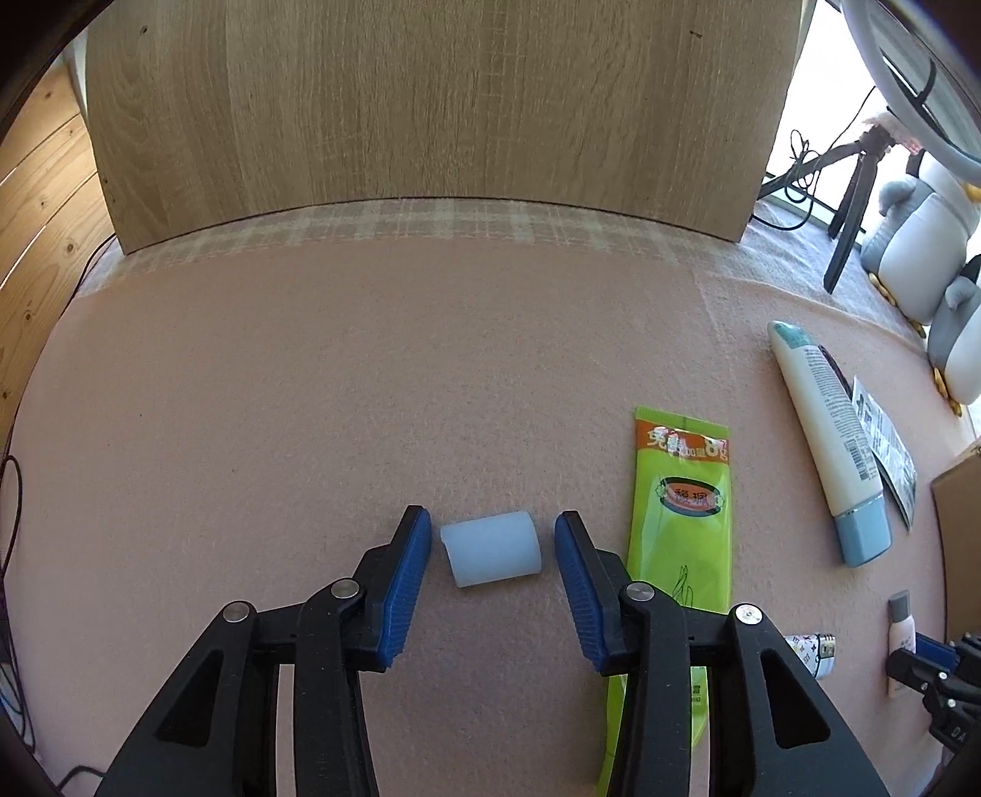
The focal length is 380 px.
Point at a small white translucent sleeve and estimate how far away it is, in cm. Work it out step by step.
Location: (491, 549)
Opposite edges: (448, 557), (538, 540)
Size in pixels = sqrt((538 - 448)**2 + (557 - 540)**2) = 92 px
Real size ~ 2.9 cm
Distance = focal length * real size / size in pixels = 380 * 2.9 / 92 = 12.0 cm
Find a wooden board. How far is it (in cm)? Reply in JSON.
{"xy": [430, 105], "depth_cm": 16.6}
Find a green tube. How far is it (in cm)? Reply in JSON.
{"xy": [684, 522], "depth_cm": 12.0}
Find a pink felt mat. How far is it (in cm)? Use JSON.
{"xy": [307, 399], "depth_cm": 14.6}
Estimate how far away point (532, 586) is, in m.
0.119
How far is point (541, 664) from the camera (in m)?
0.107
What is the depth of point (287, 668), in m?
0.098
